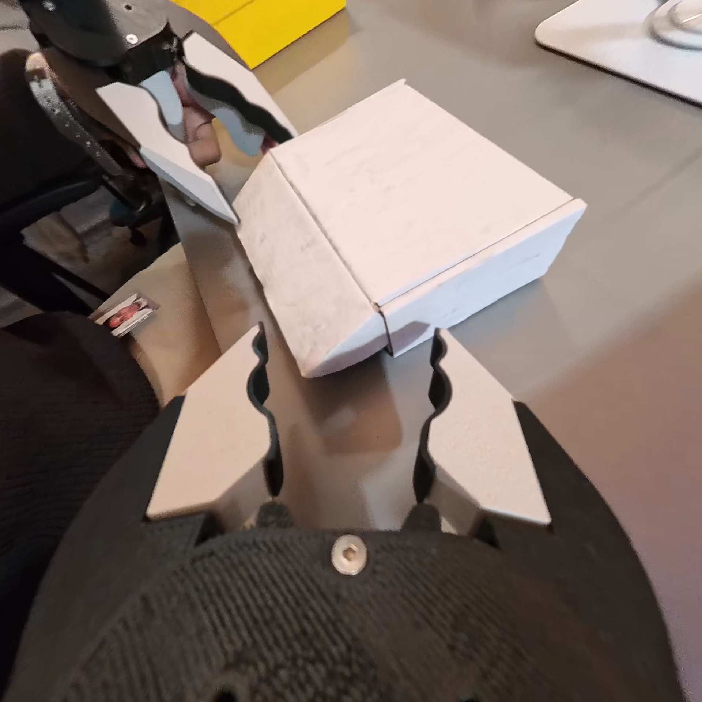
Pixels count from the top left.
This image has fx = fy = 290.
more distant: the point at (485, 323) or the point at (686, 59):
the point at (686, 59)
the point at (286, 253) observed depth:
17.1 cm
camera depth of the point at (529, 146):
22.7 cm
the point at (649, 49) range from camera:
23.7 cm
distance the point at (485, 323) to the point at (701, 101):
22.9 cm
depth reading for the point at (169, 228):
132.0 cm
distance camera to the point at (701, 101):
20.6 cm
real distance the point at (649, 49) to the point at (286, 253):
34.1 cm
